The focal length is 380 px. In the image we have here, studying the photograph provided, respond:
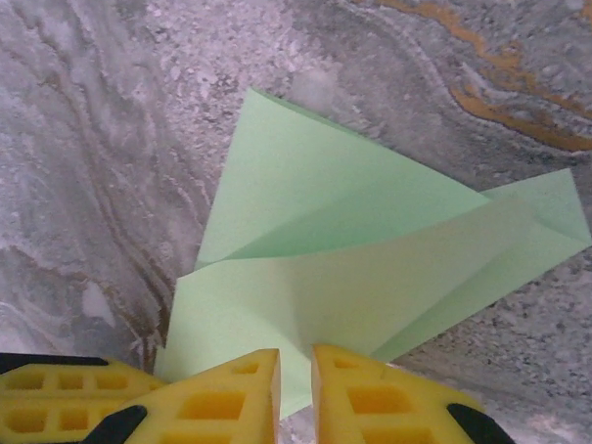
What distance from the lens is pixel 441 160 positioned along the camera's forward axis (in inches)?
3.31

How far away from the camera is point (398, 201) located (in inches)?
3.38

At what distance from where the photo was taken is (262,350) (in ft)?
0.286

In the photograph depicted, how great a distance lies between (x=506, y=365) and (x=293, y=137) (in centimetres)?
7.3

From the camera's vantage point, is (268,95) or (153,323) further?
(153,323)

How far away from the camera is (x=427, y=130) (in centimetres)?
8.4

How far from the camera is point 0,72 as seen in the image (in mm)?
164

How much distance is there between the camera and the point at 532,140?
7.5 centimetres

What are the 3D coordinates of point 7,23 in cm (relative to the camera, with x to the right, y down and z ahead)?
(-11.9, -8.2, 15.5)

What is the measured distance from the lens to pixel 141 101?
0.126m

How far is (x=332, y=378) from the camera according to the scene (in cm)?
7.3

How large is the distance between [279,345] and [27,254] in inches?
5.72

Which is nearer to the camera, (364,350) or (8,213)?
(364,350)

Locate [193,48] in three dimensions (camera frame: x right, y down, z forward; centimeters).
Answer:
(-3.0, -5.1, 11.2)

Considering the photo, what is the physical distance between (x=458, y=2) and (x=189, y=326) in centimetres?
11.8

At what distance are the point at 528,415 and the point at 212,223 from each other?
0.094 metres

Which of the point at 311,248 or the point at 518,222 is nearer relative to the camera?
the point at 518,222

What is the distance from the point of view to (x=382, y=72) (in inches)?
3.42

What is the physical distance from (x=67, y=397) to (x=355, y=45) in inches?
5.16

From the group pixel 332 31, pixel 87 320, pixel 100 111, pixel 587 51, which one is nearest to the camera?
pixel 587 51

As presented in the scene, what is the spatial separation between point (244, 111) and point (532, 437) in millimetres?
106

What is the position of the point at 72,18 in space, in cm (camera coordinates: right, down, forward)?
(-8.0, -7.3, 13.5)

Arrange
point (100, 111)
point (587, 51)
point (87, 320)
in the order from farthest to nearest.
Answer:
point (87, 320) > point (100, 111) > point (587, 51)
